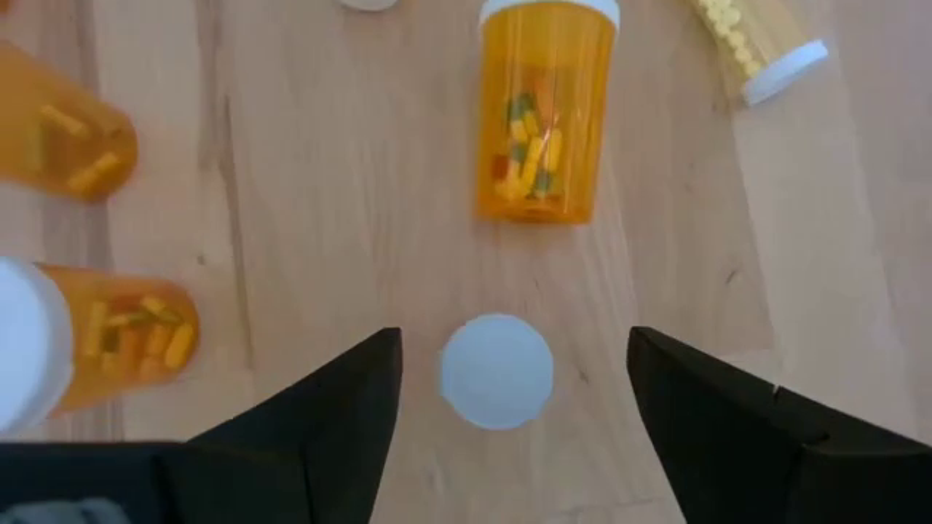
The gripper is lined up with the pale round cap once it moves 0.4 centimetres to the left and 0.4 centimetres down.
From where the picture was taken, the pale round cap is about 10.7 centimetres away.
